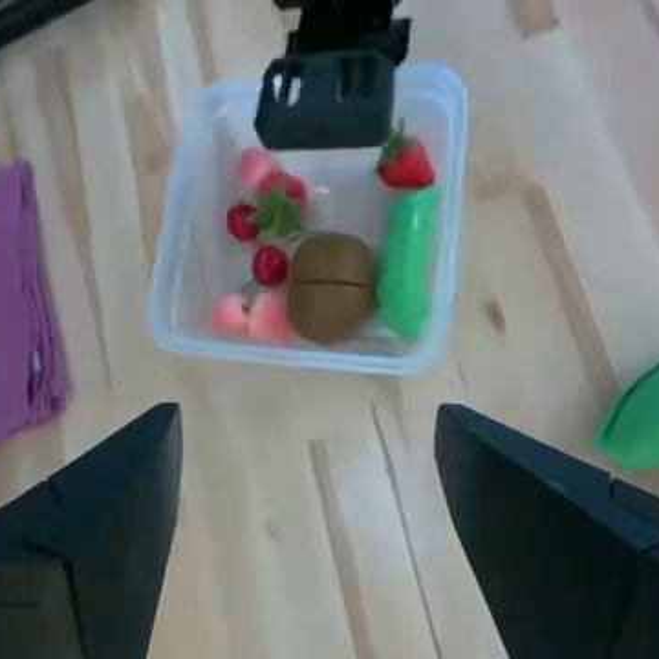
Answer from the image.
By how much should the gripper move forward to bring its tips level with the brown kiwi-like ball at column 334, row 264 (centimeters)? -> roughly 23.8 cm
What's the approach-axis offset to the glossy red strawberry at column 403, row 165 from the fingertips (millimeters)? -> roughly 274 mm
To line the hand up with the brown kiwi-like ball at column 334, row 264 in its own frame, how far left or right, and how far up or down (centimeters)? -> right 2.7 cm, down 3.2 cm
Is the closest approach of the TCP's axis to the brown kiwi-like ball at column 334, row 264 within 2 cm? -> nope
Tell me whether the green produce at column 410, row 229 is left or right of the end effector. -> right
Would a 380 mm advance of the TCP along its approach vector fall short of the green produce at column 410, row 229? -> nope
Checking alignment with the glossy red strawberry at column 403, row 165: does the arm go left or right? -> right
